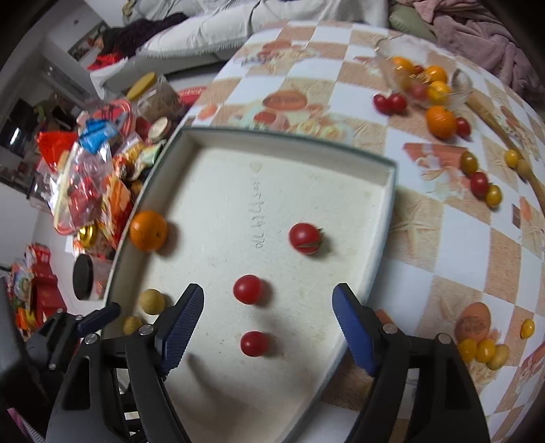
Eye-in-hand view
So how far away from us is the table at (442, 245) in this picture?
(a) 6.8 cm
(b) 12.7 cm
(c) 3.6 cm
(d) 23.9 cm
b
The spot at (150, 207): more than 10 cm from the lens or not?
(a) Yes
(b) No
a
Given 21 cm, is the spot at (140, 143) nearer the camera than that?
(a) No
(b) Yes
a
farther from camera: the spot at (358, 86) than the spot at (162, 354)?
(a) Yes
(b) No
a
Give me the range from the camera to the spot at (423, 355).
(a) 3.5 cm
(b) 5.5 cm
b
